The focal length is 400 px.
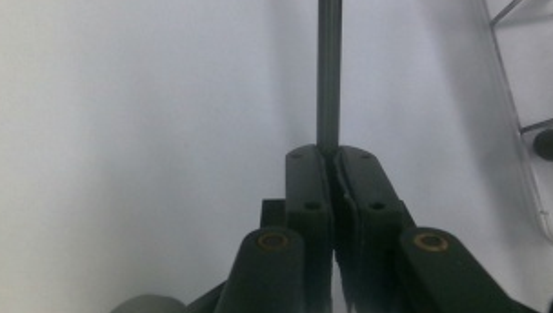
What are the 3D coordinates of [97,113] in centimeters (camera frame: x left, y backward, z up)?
(6.8, -15.4, 1.6)

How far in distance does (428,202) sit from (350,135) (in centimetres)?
3.7

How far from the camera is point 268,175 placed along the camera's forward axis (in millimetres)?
147

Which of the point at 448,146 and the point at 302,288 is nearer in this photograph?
the point at 302,288

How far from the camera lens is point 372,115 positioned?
0.146m

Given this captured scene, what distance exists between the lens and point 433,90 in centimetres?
14.5

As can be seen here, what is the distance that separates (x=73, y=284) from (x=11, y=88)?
0.080m

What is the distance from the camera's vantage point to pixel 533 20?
0.142m

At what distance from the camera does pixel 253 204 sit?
5.74 inches

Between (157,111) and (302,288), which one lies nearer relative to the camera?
(302,288)

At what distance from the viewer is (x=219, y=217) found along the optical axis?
0.480 feet

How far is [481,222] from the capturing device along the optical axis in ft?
0.456

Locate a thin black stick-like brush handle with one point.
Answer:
(328,46)

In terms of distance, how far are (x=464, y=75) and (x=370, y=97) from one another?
3.7cm

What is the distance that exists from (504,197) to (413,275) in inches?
3.91

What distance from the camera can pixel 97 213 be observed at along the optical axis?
15.0 cm

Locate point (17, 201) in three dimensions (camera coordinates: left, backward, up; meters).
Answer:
(0.098, -0.152, -0.017)
